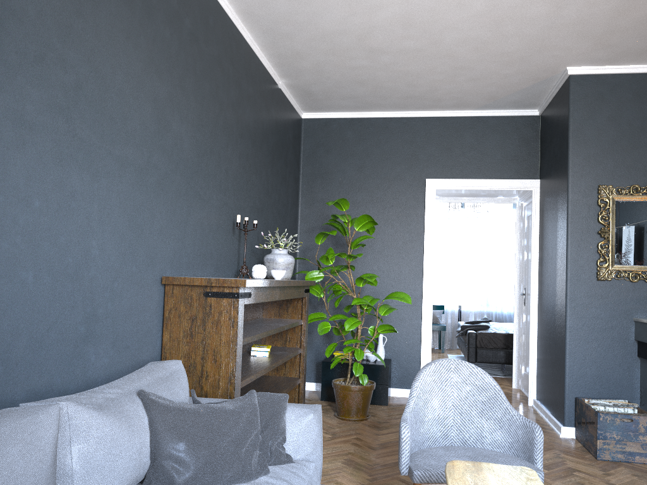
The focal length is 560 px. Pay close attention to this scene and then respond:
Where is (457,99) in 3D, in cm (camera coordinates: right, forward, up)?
(132, 551, 149)

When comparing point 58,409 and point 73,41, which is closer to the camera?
point 58,409

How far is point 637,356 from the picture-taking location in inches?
174

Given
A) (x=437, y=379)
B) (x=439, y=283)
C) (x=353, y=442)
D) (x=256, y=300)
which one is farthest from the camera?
(x=439, y=283)

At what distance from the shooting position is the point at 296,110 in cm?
588

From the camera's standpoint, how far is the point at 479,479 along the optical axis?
1.84 metres

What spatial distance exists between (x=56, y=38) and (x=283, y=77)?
126 inches

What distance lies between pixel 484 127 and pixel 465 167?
1.49 ft

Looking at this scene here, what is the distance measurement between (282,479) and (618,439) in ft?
9.23

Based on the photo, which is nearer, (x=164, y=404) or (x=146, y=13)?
(x=164, y=404)

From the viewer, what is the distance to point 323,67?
15.8 feet

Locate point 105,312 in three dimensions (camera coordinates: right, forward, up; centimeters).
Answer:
(-94, 240, -26)

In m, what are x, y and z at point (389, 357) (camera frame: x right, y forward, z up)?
(0.69, 5.87, -1.11)

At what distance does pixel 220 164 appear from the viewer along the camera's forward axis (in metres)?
3.72

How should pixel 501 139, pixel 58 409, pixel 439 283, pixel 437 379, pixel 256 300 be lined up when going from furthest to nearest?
pixel 439 283 → pixel 501 139 → pixel 256 300 → pixel 437 379 → pixel 58 409

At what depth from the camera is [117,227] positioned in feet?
8.14

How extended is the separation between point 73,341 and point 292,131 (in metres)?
3.94

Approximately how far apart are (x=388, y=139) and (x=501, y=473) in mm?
4539

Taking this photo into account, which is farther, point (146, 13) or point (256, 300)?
point (256, 300)

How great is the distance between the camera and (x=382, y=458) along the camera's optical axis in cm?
375

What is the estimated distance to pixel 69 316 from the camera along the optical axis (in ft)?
7.09

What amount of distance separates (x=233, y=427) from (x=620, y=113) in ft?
13.4

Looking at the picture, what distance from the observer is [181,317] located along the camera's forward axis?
2.90m
